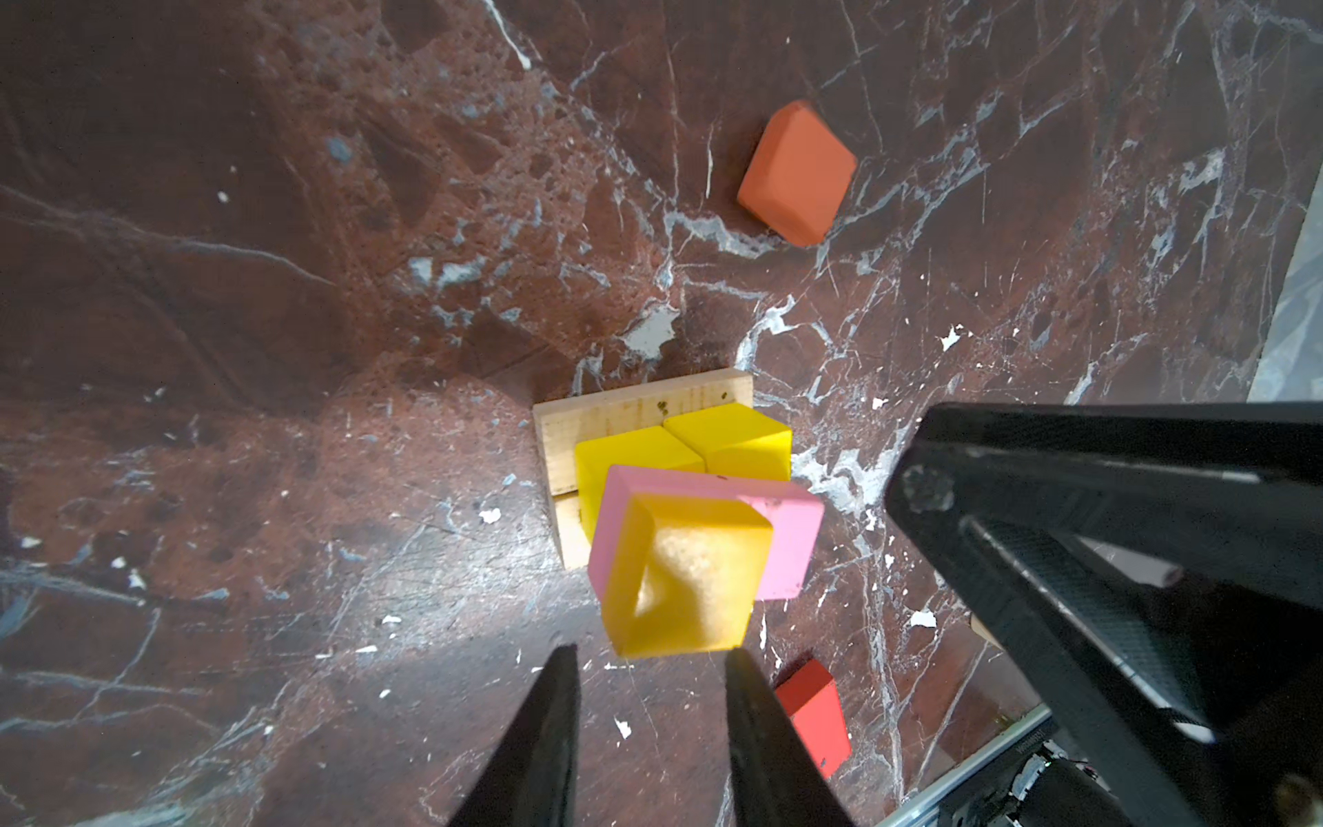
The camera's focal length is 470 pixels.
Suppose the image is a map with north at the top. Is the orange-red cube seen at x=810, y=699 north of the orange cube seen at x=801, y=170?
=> no
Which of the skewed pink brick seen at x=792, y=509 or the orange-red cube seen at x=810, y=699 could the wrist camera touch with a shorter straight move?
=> the skewed pink brick
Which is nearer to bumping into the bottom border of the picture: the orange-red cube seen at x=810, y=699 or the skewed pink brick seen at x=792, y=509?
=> the orange-red cube
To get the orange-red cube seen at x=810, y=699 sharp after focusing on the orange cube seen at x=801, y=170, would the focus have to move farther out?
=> yes
